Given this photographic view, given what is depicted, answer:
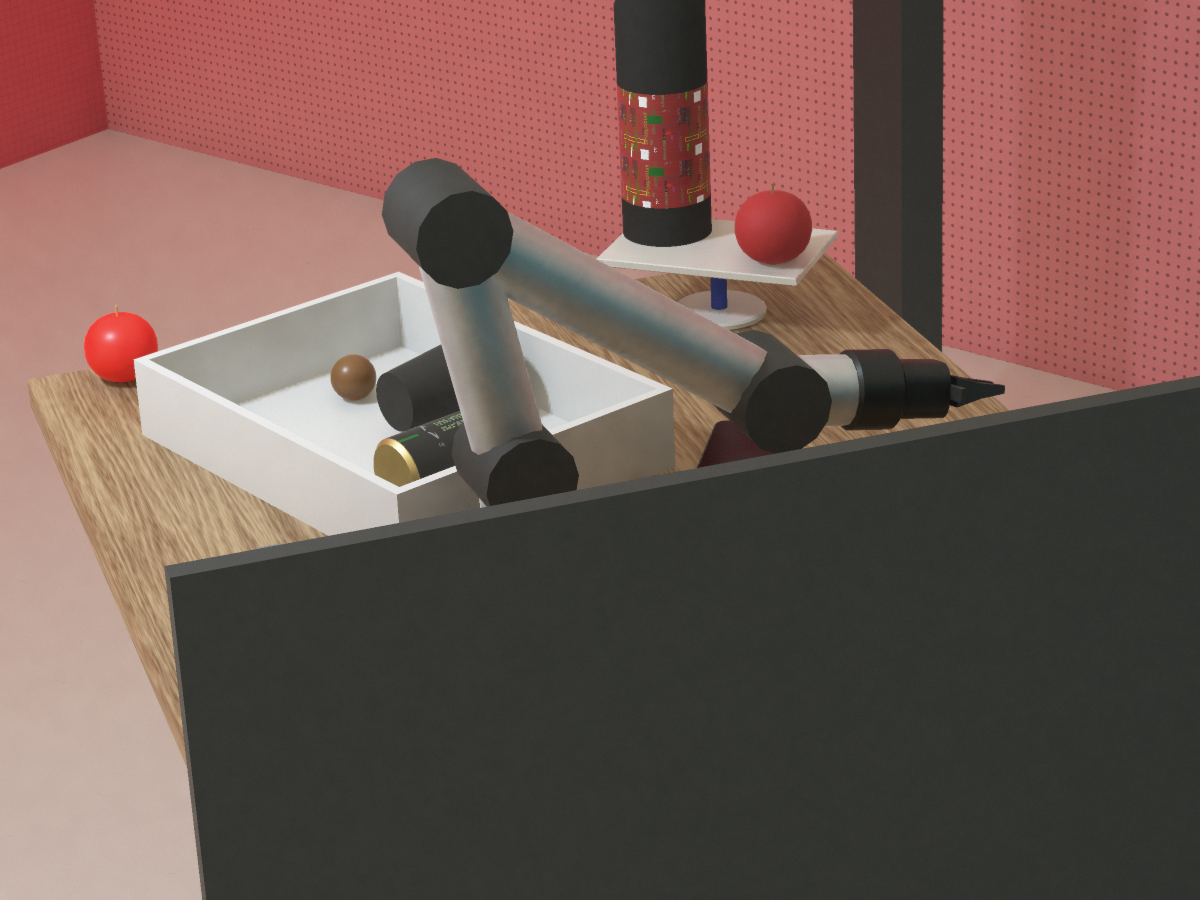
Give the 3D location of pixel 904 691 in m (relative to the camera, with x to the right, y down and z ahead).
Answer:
(0.238, 0.189, 2.413)

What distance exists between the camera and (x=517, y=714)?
2.306 m

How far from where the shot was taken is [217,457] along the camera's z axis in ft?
8.962

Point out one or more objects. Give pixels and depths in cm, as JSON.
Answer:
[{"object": "ball", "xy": [353, 377], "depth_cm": 284.7}]

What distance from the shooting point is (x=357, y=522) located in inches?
101.48

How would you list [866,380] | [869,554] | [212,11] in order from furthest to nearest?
[212,11]
[866,380]
[869,554]

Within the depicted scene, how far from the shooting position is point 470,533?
87.92 inches

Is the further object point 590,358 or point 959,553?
point 590,358

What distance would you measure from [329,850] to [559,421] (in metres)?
0.627

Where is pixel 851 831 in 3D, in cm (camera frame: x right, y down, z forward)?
(20.0, 30.3, 245.0)

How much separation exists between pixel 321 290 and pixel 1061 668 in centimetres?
340.8

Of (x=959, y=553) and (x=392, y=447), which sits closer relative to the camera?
(x=959, y=553)

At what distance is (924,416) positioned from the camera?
8.499ft

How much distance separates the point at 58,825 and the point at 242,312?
176.6cm

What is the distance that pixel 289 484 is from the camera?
2.647 meters

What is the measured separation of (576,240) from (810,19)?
0.762m

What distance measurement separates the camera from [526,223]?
2401 mm

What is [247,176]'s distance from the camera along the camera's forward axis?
6.305m
